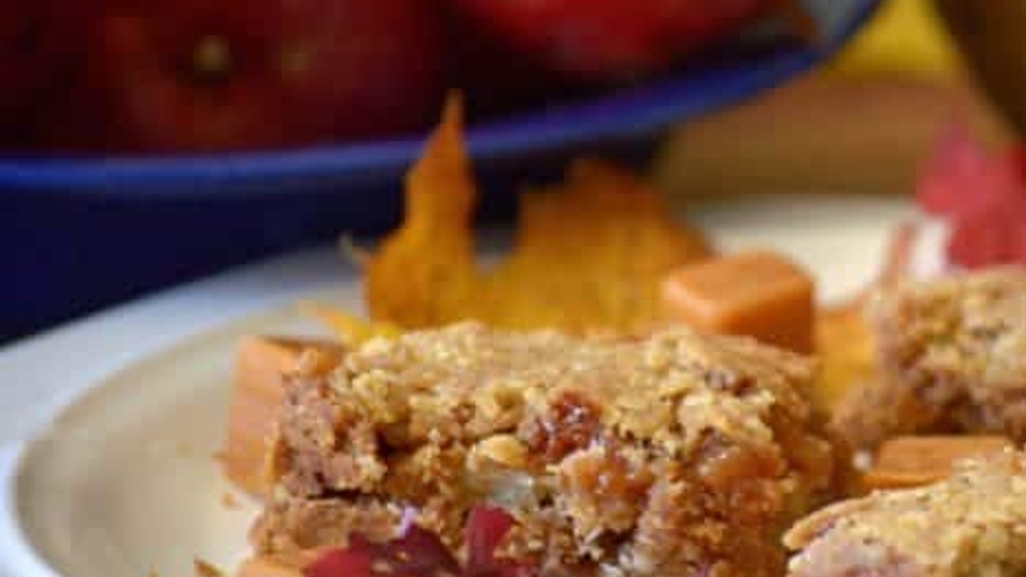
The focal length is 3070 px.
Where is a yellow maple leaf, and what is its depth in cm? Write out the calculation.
Pixel: (547, 258)
Opposite edges: (370, 258), (710, 249)
Size in pixels = sqrt((710 - 370)^2 + (258 - 249)^2) = 340 px
Physical size: about 5.0 cm
Distance from the camera = focal length * physical size / size in pixels = 3070 * 5.0 / 340 = 45.1 cm
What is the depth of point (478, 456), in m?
0.357
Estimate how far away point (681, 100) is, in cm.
48.1
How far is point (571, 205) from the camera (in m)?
0.469
